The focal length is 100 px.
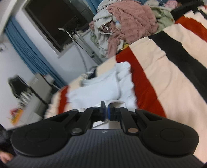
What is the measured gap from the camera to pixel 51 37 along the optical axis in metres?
1.505

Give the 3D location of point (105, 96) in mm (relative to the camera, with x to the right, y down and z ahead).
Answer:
(0, 51, 297)

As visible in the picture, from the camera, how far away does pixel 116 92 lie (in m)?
0.287

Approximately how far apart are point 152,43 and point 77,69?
1.631 metres

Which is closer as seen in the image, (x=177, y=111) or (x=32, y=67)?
(x=177, y=111)

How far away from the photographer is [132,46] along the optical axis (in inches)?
17.21

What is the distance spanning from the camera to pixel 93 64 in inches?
63.99

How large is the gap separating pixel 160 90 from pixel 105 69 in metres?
0.275

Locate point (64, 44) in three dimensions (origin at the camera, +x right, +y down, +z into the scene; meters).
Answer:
(-0.775, -0.676, 1.627)

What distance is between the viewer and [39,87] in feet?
3.799

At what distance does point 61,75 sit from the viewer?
1893 mm

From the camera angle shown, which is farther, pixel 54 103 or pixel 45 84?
pixel 45 84

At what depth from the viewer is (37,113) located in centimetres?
110.8

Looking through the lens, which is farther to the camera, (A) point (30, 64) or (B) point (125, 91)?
(A) point (30, 64)

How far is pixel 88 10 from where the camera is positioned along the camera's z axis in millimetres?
1297

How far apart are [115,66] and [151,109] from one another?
0.770 ft

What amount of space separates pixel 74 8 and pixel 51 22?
49.4 centimetres
